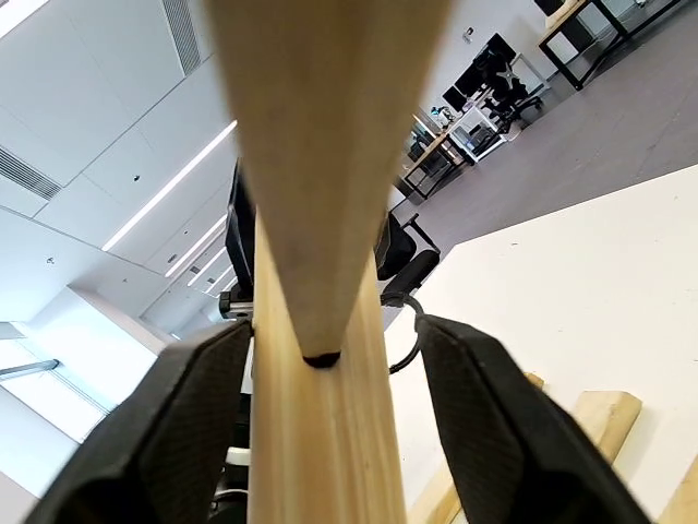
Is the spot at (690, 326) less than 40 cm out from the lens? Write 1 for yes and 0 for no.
1
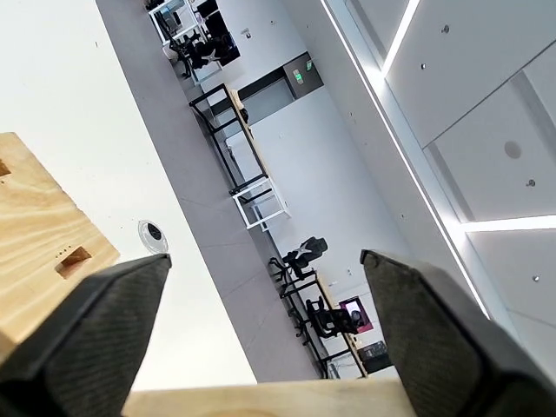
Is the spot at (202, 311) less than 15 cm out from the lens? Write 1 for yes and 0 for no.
0
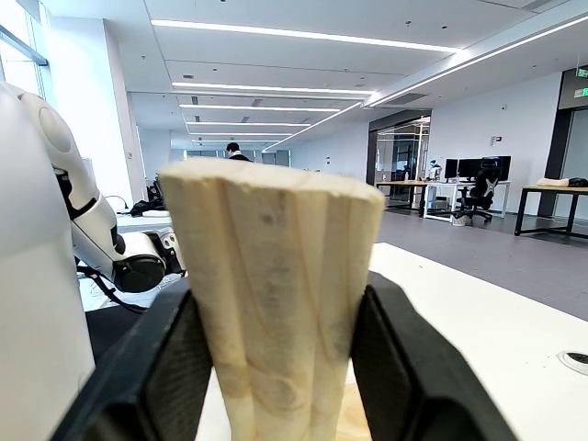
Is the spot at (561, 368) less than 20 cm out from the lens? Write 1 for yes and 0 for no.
0
